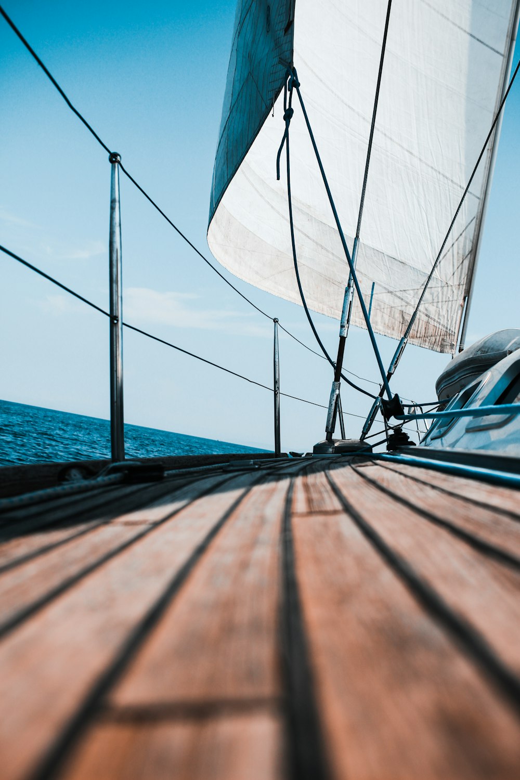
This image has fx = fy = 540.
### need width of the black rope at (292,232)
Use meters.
0.013

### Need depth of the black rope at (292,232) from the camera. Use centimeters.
292.8

